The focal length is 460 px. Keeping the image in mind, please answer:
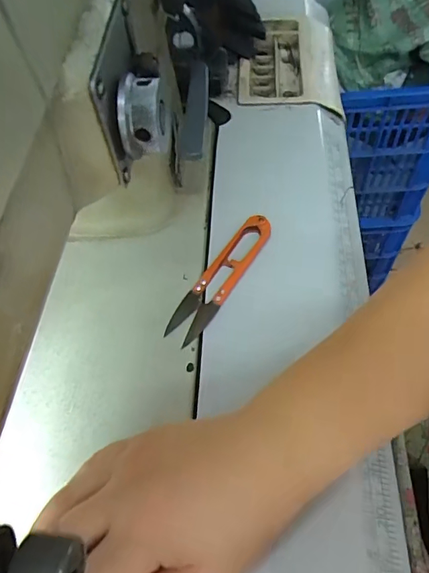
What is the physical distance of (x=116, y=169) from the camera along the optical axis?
219mm

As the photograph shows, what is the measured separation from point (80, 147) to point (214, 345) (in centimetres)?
15.6

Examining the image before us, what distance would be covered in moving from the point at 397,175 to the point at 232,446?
68.2 centimetres

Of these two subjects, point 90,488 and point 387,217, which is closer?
point 90,488

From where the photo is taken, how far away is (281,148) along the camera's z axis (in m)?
0.407

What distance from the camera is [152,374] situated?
300 millimetres

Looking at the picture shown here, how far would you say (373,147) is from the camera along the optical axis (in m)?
0.721

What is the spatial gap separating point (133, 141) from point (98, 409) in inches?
6.61

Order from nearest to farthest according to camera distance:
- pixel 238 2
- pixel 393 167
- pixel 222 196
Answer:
pixel 222 196
pixel 238 2
pixel 393 167

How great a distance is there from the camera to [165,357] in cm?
30.5

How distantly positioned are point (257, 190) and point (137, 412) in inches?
8.32

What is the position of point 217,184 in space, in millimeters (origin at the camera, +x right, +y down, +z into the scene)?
(3, -88, 393)

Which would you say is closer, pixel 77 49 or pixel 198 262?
pixel 77 49

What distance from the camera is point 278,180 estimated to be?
394 millimetres

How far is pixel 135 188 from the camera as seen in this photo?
340 mm

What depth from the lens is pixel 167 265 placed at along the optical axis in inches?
13.68

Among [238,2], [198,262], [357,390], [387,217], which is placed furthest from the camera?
[387,217]

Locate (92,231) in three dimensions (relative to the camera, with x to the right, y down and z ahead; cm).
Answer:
(-9.5, -4.3, 35.7)

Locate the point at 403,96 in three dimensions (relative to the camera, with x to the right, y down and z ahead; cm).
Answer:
(26.5, -26.6, 64.0)

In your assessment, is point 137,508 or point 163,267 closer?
point 137,508

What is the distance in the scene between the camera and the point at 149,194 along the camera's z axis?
13.74 inches

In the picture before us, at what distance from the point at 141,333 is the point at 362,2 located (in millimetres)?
605
